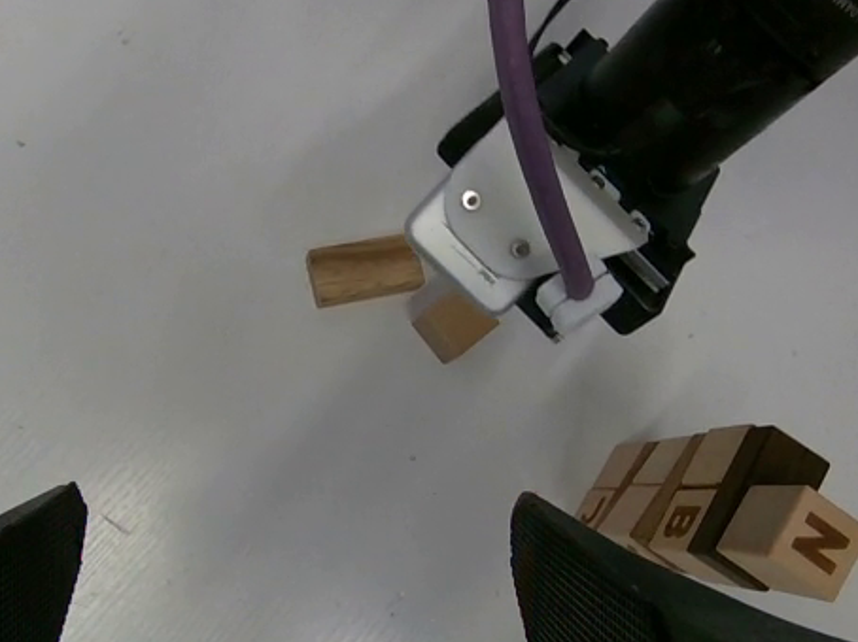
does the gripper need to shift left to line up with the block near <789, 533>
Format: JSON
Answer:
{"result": false}
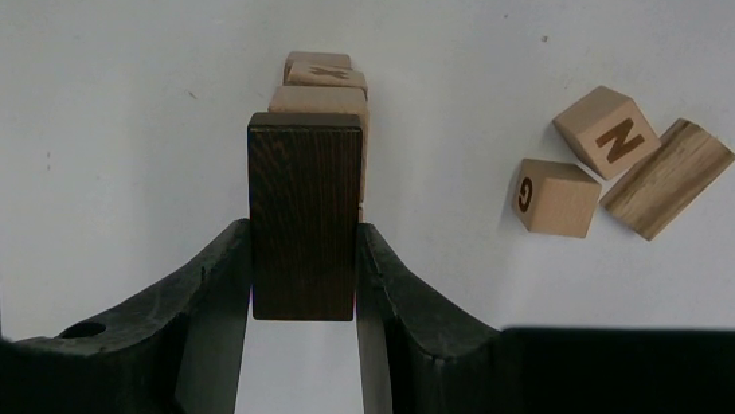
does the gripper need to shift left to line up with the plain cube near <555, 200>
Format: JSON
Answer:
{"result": false}
